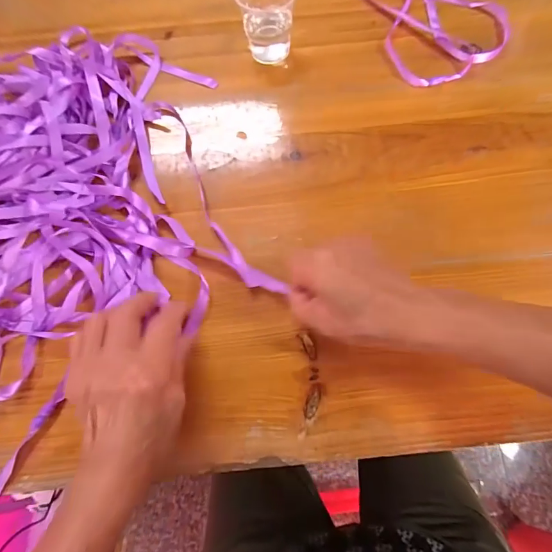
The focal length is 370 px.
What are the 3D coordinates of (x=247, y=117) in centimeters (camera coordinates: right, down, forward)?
(-2.9, -16.9, 38.5)

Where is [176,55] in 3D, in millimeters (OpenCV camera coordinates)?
(-115, -259, 427)

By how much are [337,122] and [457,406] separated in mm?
290

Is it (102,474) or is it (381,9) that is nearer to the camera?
(102,474)

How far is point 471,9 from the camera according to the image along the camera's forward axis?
0.41 meters

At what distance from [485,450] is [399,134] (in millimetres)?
907

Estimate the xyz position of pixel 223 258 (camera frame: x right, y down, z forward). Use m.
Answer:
(-0.046, -0.016, 0.331)

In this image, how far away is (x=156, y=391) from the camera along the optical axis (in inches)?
9.48

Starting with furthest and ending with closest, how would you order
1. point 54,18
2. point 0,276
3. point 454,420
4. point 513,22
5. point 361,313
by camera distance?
point 54,18 > point 513,22 > point 0,276 > point 454,420 > point 361,313

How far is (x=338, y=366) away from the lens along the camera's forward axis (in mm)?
296

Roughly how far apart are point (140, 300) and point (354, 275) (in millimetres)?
166

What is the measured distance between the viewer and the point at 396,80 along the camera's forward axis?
389 mm

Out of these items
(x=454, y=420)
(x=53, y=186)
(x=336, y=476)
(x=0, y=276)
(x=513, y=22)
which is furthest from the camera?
(x=336, y=476)

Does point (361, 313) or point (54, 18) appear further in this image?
point (54, 18)

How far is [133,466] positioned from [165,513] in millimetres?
855

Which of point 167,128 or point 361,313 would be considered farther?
point 167,128

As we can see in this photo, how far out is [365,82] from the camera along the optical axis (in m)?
0.40

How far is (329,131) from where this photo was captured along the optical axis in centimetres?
37.5

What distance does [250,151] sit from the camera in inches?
14.66

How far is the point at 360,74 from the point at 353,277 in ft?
0.94

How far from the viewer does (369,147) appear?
0.36 meters

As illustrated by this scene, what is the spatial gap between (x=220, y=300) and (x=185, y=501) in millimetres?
837

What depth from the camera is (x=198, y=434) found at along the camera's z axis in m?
0.30
